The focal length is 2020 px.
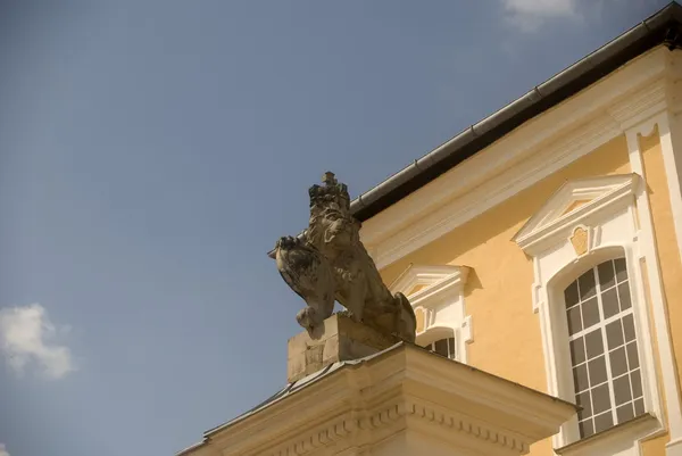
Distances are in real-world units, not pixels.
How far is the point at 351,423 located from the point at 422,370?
67 centimetres

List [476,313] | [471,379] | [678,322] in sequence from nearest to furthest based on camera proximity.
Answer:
[471,379], [678,322], [476,313]

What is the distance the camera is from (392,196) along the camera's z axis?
88.6ft

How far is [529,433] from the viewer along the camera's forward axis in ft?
43.8

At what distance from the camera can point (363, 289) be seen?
14.8 m

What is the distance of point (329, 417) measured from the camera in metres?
13.1

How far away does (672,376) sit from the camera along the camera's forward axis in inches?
786

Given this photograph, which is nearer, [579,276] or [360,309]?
[360,309]

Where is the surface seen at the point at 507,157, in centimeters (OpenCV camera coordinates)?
(207, -88, 2510)

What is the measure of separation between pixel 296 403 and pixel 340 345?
2.98 ft

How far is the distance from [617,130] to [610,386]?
338 cm

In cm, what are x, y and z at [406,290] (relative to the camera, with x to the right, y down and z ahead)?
(85, 81, 2626)

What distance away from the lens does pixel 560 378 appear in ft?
72.3

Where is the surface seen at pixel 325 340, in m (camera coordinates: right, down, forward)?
(-0.11, 0.79, 14.14)

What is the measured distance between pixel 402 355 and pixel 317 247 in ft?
9.11

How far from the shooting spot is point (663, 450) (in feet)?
64.1

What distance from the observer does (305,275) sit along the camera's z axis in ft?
48.0

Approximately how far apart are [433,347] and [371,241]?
241 cm

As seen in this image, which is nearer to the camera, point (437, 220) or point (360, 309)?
point (360, 309)

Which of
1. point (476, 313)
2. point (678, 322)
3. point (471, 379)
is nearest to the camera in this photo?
point (471, 379)

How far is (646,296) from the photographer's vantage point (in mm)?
21054

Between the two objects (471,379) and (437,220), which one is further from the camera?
(437,220)

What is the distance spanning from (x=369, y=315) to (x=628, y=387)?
6.86 meters
